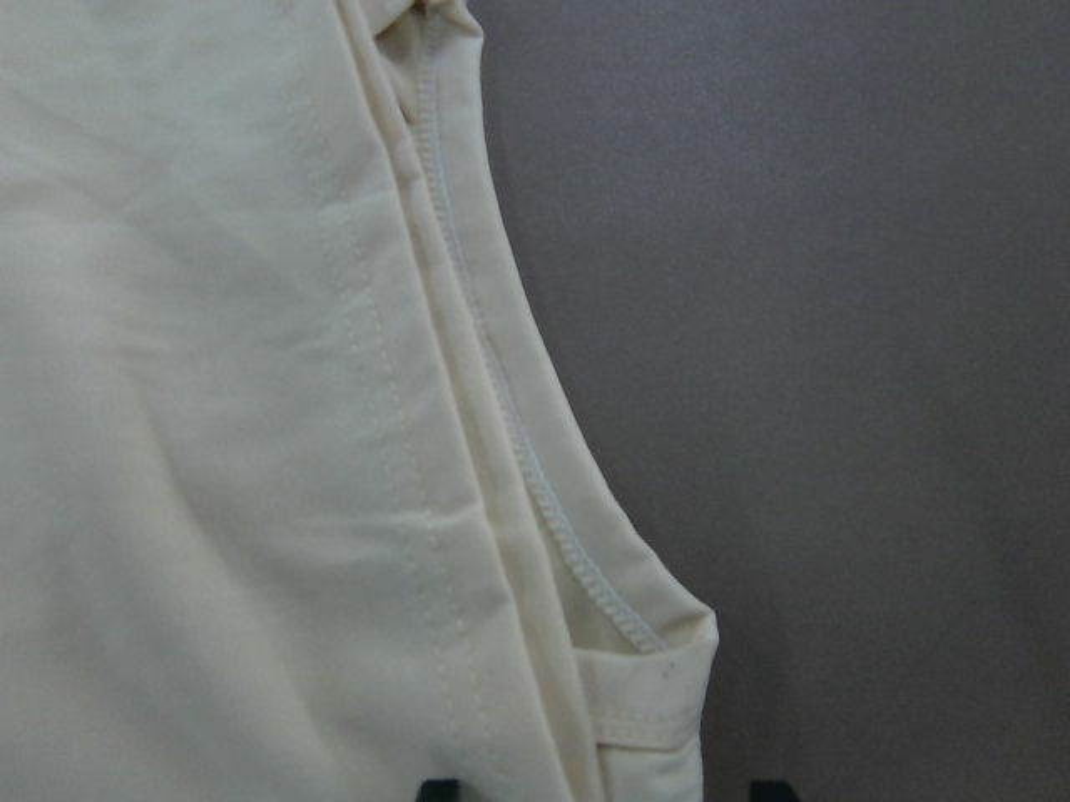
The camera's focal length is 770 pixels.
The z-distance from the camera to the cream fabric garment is 168 mm.
